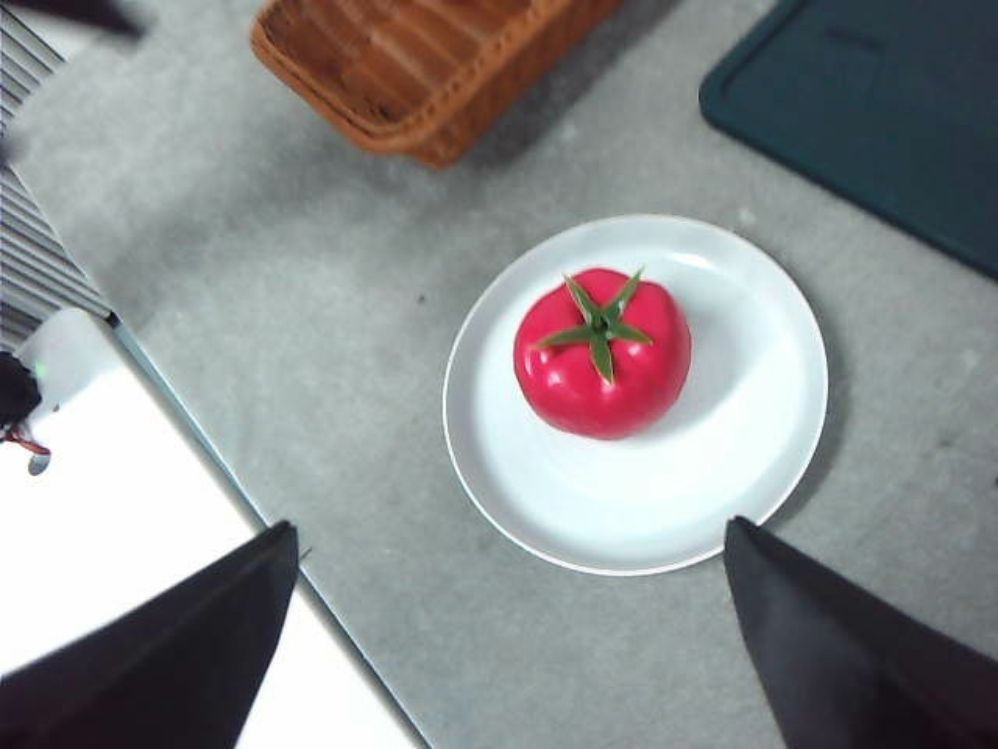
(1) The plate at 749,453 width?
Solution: 0.186 meters
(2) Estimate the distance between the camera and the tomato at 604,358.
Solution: 0.299 meters
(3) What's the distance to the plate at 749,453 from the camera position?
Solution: 0.325 meters
